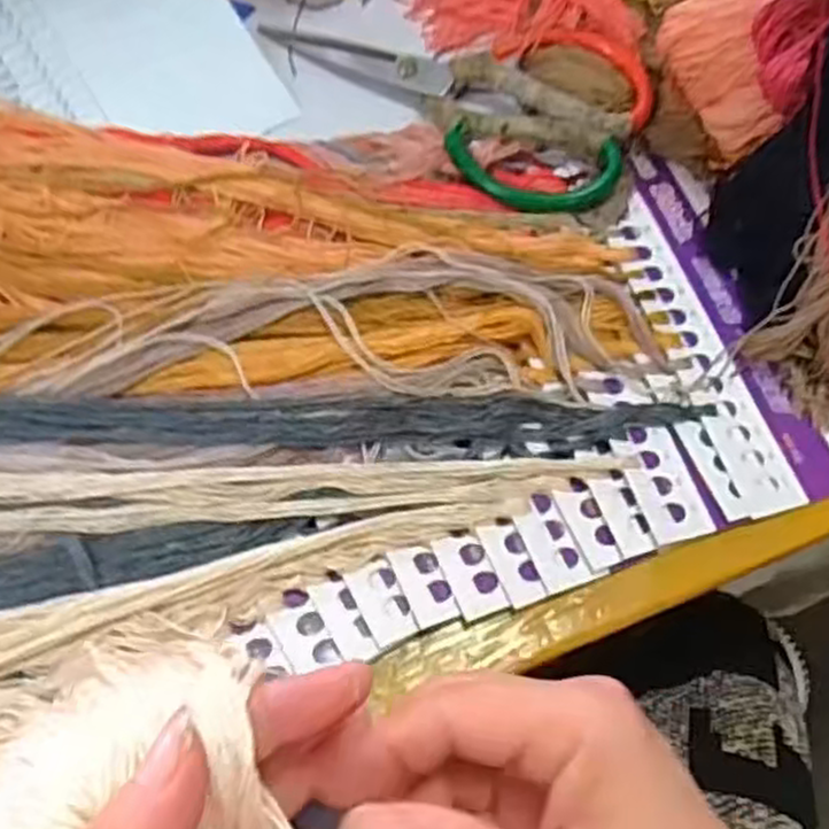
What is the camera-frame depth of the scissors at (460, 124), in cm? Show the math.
Edge pixels: (257, 27), (621, 183)
Physical size across the view ≈ 21.5 cm
Size in pixels = √((621 - 257)² + (183 - 27)²) = 396 px
Focal length ≈ 860 px
Depth = focal length × physical size / size in pixels = 860 × 21.5 / 396 = 46.7 cm
